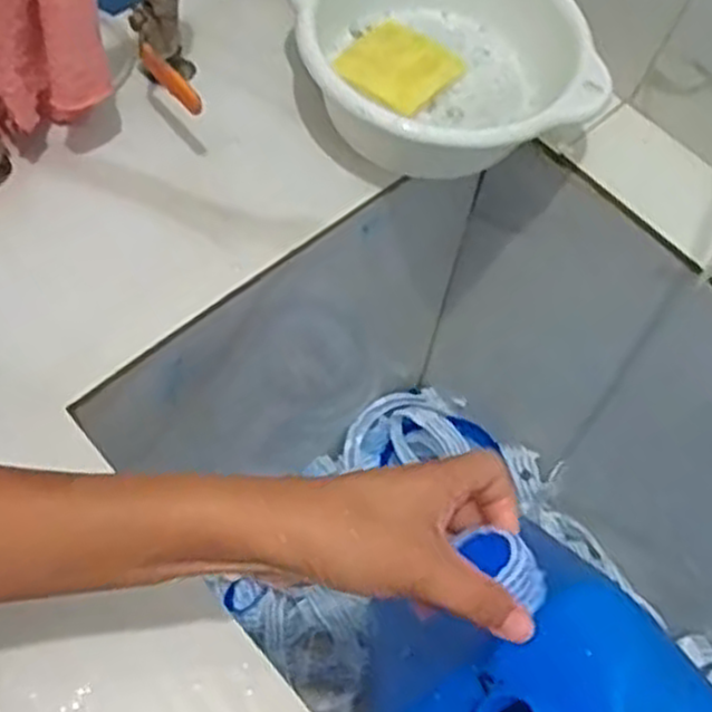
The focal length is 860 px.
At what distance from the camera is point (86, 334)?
53.4 cm

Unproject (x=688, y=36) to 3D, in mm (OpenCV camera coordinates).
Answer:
(232, -227, 634)

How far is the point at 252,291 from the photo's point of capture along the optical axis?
59.1 centimetres

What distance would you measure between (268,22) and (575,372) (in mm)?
460

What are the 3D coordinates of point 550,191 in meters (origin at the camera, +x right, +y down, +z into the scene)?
(0.150, -0.130, 0.694)

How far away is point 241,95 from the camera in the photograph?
662mm

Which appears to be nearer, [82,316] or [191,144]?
[82,316]

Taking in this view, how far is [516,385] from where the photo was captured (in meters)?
0.94

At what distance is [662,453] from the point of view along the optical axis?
2.875 ft

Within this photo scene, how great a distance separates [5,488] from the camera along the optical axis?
0.33 metres

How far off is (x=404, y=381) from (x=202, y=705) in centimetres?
55.1

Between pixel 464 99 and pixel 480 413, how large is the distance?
15.81 inches

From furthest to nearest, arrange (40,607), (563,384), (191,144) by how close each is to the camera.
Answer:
(563,384) > (191,144) > (40,607)

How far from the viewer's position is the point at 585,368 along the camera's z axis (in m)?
0.90

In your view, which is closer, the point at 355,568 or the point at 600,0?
the point at 355,568

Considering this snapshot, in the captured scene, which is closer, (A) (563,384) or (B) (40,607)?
(B) (40,607)

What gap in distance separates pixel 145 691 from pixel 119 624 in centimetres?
3.8

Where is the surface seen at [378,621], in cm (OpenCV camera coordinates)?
(1.9, 26.0, 85.2)

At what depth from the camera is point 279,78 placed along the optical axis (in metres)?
0.67

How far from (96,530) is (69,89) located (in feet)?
1.08

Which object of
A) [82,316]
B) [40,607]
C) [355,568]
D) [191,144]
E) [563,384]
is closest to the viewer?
[355,568]

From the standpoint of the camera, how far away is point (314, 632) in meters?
0.85

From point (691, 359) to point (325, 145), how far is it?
41.2 cm
